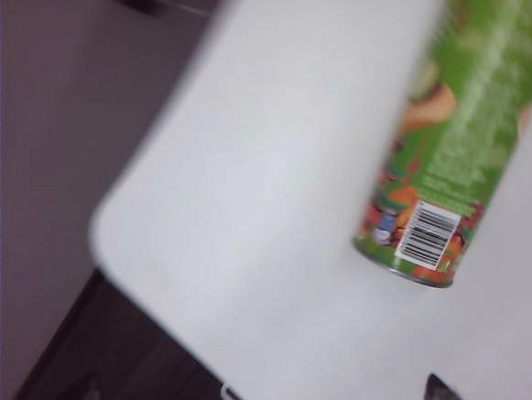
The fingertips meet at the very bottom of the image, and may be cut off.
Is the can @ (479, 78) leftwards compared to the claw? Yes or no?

no

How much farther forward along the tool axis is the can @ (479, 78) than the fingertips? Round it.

Looks like 15 centimeters.

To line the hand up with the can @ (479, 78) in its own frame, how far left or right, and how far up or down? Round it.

Move 9 centimeters to the right and 4 centimeters up.

